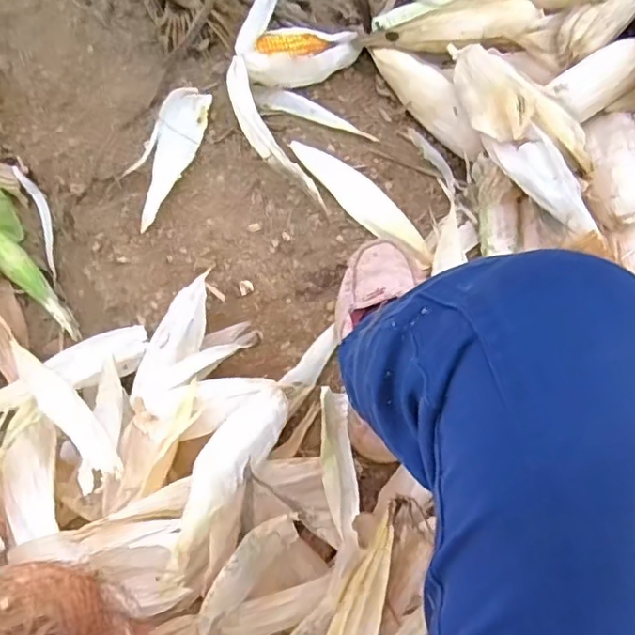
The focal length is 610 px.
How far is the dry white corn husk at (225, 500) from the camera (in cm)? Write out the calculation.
Endpoints: (262, 389), (180, 586)
Real span ≈ 18.5 cm
Span in the image = √((262 − 180)² + (586 − 389)²) = 213 px
Depth = focal length × real span / span in the image = 610 × 18.5 / 213 = 53.0 cm
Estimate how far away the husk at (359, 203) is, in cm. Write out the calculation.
Endpoints: (300, 142), (425, 267)
Real span ≈ 20.8 cm
Span in the image = √((425 − 300)² + (267 − 142)²) = 177 px
Depth = focal length × real span / span in the image = 610 × 20.8 / 177 = 71.7 cm
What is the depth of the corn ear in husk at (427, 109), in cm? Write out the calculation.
Endpoints: (377, 48), (474, 159)
Real span ≈ 18.4 cm
Span in the image = √((474 − 377)² + (159 − 48)²) = 147 px
Depth = focal length × real span / span in the image = 610 × 18.4 / 147 = 76.4 cm
